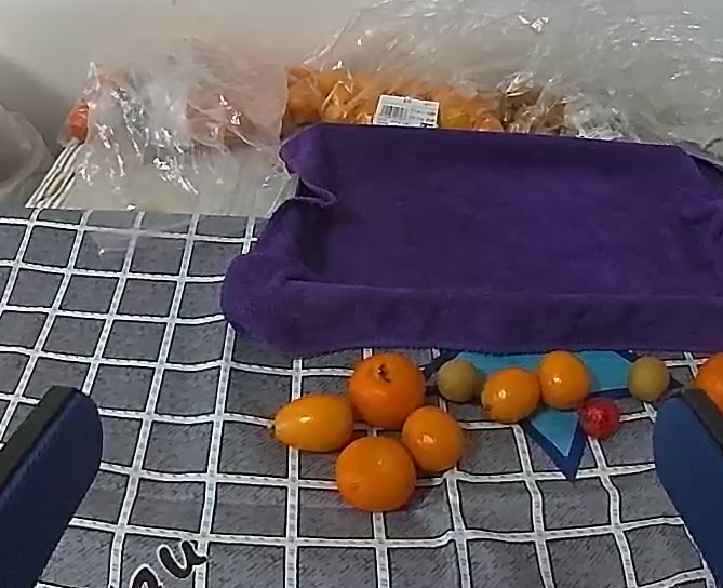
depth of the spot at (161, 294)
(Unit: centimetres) Maybe 44.0 cm.
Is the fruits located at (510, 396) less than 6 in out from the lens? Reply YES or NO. NO.
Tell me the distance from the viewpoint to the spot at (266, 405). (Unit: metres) 0.376 m from the camera.
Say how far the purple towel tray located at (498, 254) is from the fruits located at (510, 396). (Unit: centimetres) That's roughly 14.4 cm.
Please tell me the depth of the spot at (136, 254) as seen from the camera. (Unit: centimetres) Maybe 46.2 cm.
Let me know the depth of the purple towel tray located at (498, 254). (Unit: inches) Roughly 18.7 in.
